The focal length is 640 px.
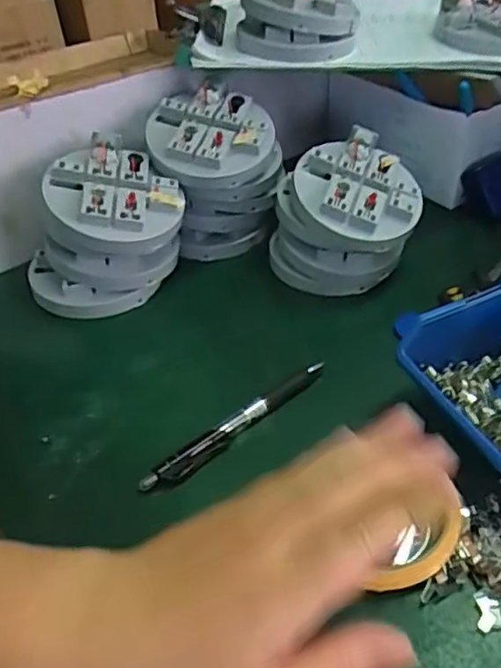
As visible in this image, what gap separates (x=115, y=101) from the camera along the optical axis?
1.713 ft

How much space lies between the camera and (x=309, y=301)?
0.51 m

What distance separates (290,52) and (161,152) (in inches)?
5.49

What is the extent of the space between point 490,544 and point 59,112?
434 millimetres

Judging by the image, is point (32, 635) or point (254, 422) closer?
point (32, 635)

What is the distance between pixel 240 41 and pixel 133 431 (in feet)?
1.12

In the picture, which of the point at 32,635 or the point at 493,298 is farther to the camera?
the point at 493,298

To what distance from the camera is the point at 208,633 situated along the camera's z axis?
246 mm

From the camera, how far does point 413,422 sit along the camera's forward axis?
28.7 centimetres

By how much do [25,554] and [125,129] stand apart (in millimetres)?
362

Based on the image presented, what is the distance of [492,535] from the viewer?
13.51 inches

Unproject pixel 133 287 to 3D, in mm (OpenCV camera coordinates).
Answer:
(-89, -37, 499)

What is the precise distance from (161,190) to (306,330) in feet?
0.51

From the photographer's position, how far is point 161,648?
0.25m

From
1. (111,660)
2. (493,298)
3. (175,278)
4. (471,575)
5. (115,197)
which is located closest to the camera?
(111,660)

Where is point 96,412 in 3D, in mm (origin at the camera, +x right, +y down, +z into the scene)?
(-101, 51, 433)

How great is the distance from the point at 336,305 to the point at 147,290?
0.494ft

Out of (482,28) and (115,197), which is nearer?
(115,197)

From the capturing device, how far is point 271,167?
52.5cm

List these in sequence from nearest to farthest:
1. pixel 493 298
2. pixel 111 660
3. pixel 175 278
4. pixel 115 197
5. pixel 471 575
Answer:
pixel 111 660
pixel 471 575
pixel 493 298
pixel 115 197
pixel 175 278

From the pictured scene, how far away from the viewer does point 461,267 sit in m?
0.53

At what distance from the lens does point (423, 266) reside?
0.53 meters

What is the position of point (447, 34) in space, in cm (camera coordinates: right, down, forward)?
(17.7, -27.0, 55.3)
